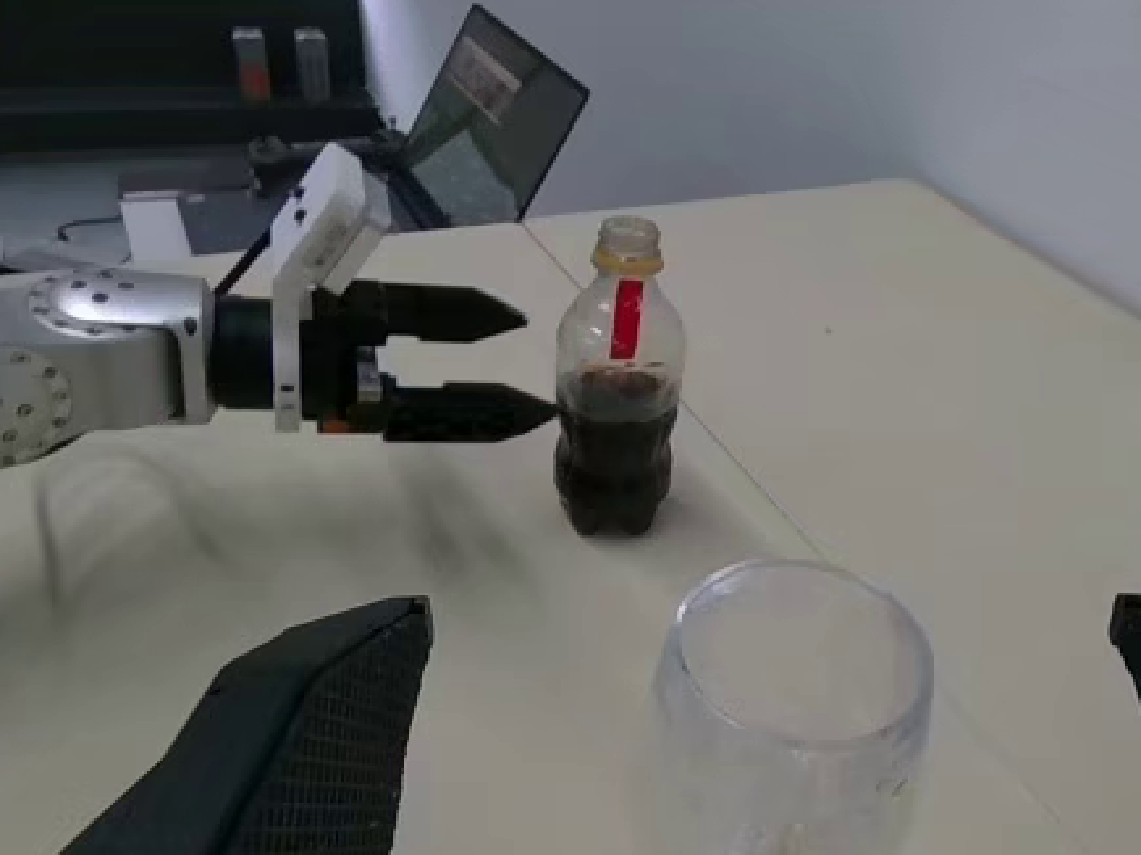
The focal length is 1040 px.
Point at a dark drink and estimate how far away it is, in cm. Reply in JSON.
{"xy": [615, 410], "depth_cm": 46.8}
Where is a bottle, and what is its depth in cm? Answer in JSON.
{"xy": [620, 331], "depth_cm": 44.7}
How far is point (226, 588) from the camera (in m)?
0.471
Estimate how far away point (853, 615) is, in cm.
24.6
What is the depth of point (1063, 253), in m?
0.798
